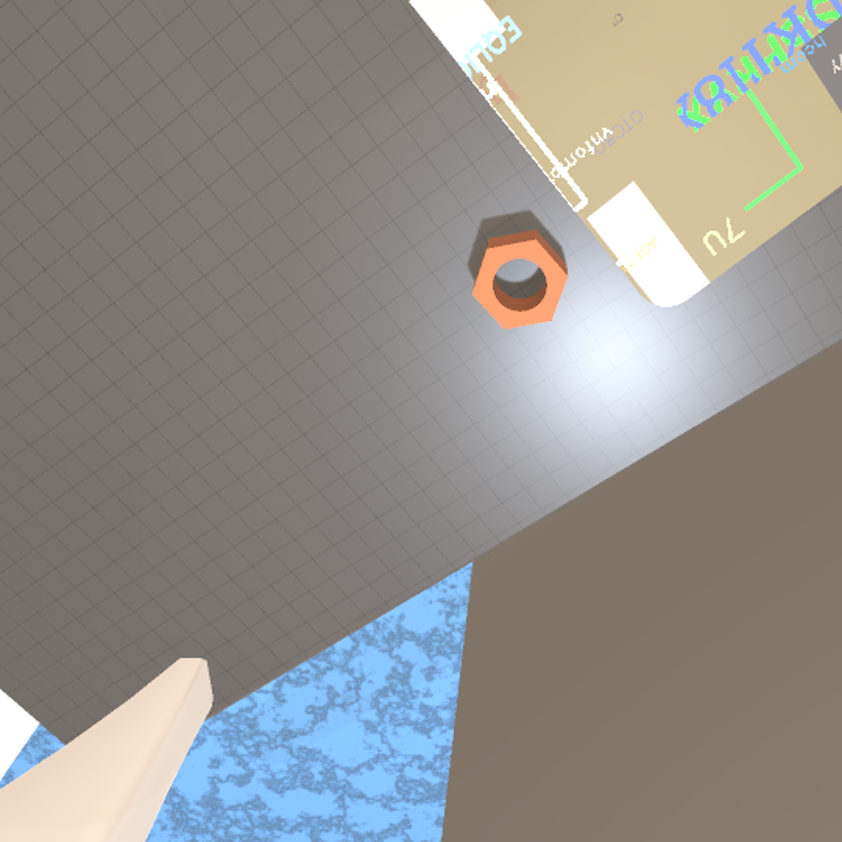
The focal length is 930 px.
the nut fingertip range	0.188 meters
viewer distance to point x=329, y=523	0.331 meters
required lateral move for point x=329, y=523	left
